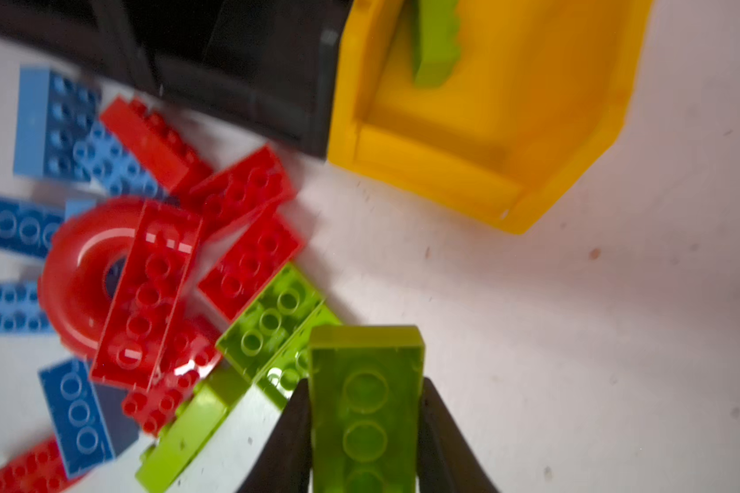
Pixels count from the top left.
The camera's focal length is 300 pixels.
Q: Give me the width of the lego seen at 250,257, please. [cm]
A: 3.1
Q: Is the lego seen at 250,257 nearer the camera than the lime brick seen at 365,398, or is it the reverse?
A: lime brick
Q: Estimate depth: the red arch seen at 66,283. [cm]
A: 17.0
